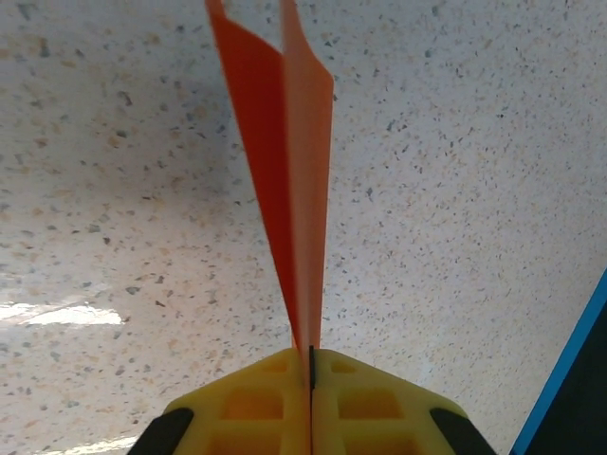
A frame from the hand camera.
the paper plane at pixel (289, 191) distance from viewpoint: 0.15 m
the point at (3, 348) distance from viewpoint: 0.12 m
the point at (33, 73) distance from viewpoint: 0.10 m
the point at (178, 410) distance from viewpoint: 0.06 m
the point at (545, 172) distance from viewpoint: 0.27 m
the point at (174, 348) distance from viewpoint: 0.15 m
